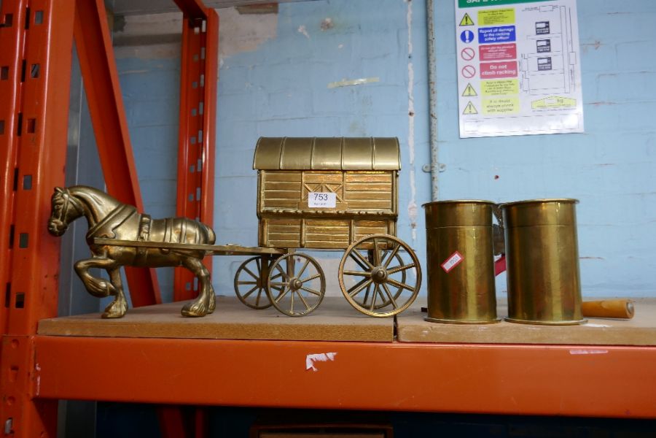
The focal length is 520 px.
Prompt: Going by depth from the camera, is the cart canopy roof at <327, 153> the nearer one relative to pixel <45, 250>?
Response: Nope.

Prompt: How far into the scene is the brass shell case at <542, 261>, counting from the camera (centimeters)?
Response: The brass shell case at <542, 261> sits about 64.9 cm away.

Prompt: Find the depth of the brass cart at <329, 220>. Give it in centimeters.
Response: It's roughly 78.6 cm from the lens.

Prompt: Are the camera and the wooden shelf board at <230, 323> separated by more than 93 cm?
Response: Nope.

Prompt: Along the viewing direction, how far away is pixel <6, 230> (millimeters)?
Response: Roughly 663 mm from the viewpoint.

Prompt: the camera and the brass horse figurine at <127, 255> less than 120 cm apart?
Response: Yep.

